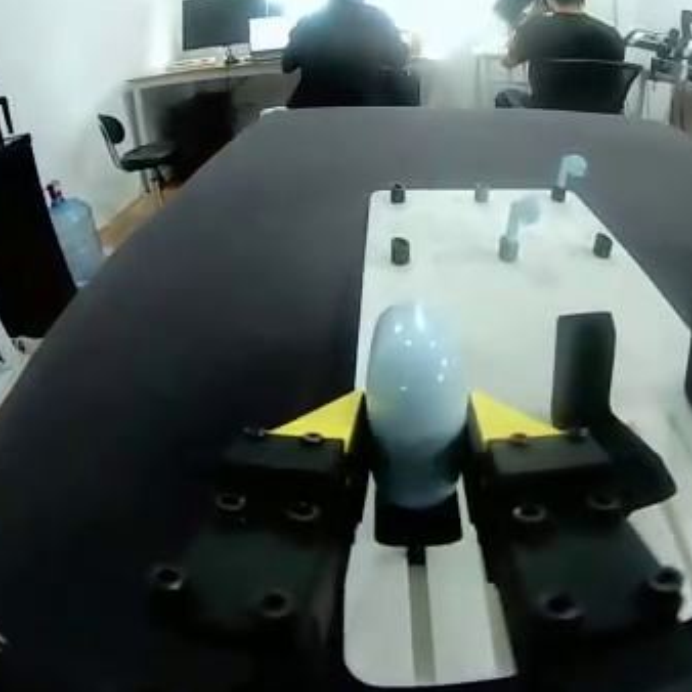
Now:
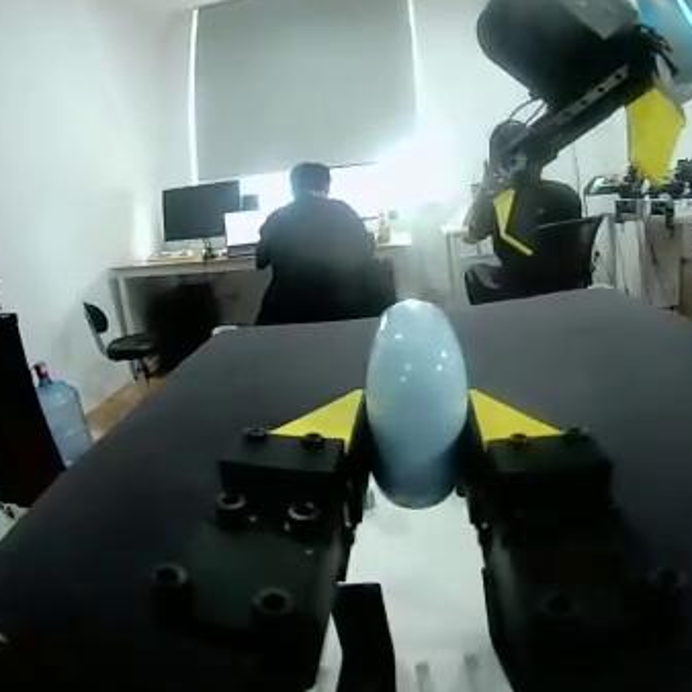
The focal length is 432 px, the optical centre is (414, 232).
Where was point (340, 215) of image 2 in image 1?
[375, 25]
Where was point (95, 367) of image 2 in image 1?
[108, 181]
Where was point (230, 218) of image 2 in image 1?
[255, 23]
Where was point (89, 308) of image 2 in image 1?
[104, 120]
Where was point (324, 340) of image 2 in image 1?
[388, 121]
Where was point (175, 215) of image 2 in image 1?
[195, 24]
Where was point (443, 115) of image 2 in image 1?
out of view
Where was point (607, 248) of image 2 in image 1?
[635, 103]
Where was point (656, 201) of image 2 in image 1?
out of view
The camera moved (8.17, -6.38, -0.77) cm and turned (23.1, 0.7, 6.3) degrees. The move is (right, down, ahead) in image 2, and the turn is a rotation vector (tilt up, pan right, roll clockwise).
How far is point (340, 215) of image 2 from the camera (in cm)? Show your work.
Match in image 1: (375, 25)
Lens distortion: too large to triangulate
Depth by eye ≈ 181.1 cm
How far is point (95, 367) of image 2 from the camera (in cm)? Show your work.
Match in image 1: (108, 181)
Lens distortion: too large to triangulate
Depth by eye ≈ 175.1 cm
